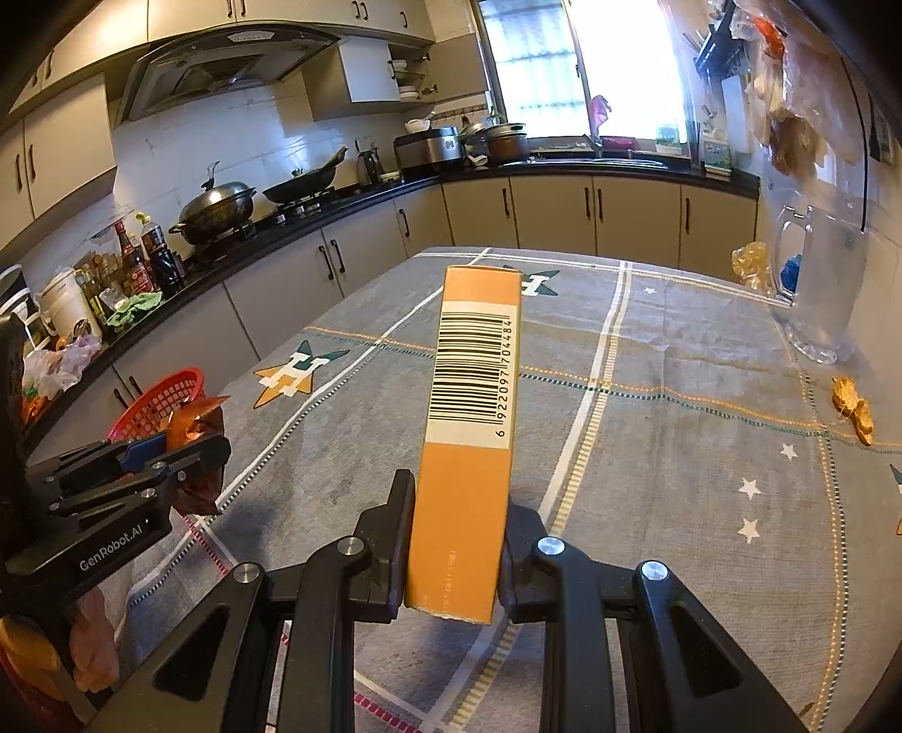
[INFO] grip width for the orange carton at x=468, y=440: 2 cm.
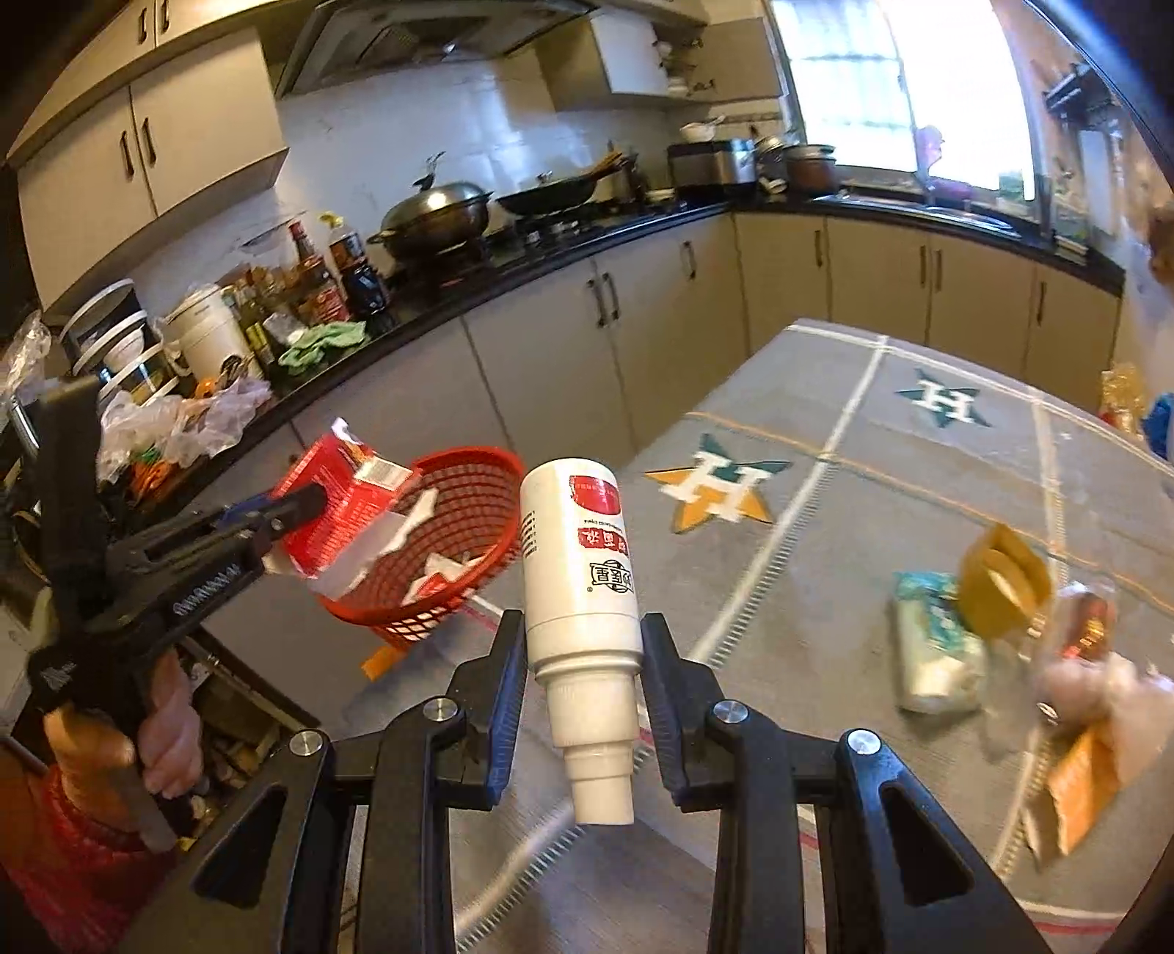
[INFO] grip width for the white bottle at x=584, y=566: 3 cm.
